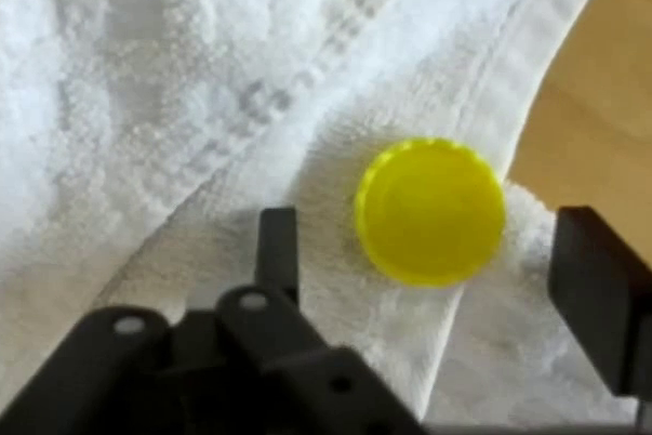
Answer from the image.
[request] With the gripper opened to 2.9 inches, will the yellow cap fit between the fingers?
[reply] yes
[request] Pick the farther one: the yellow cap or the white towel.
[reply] the yellow cap
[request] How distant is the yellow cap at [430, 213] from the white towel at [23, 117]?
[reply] 3.2 inches
